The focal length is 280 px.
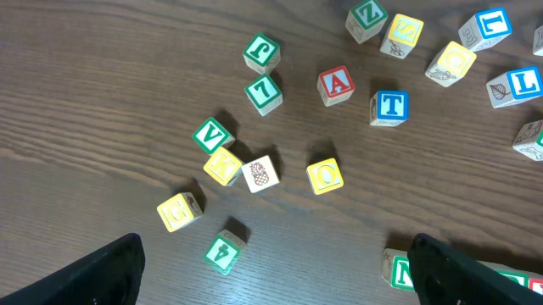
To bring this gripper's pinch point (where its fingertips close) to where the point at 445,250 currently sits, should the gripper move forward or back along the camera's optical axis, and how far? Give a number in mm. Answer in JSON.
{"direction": "back", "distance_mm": 19}

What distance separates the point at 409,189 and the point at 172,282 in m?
0.278

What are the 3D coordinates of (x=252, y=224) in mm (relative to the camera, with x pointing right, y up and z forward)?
(-23, -79, 303)

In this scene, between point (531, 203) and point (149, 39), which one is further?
point (149, 39)

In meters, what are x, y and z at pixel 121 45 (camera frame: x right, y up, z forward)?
(-0.191, 0.135, 0.343)

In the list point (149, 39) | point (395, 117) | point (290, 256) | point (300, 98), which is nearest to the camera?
point (395, 117)

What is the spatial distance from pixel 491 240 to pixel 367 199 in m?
0.132

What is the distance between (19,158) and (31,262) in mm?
126

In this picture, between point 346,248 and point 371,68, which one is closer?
point 346,248

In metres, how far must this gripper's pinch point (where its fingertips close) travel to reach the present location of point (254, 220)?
0.213

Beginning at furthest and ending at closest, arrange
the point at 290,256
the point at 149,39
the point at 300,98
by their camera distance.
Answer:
the point at 149,39
the point at 300,98
the point at 290,256

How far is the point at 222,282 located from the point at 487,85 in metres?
0.363

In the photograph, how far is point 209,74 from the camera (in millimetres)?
329

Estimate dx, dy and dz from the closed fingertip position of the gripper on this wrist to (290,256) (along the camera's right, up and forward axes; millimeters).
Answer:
(19, -78, 201)

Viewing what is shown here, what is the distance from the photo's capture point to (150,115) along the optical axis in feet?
1.077

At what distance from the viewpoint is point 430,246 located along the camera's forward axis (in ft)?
0.267

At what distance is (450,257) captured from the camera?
7.2 cm

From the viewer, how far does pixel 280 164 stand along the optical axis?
1.014ft

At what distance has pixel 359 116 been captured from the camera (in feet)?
1.014

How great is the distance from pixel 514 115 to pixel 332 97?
20.3 cm

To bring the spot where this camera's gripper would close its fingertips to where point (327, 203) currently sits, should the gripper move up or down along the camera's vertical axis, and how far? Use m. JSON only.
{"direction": "down", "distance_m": 0.022}

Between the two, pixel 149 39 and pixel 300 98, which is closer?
pixel 300 98

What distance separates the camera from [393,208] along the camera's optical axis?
0.295 metres

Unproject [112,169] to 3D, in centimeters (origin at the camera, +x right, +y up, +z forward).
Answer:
(-19.0, -2.0, 32.4)

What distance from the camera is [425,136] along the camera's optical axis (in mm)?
301

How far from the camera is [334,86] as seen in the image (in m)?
0.285

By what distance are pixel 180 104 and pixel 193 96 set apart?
1.8cm
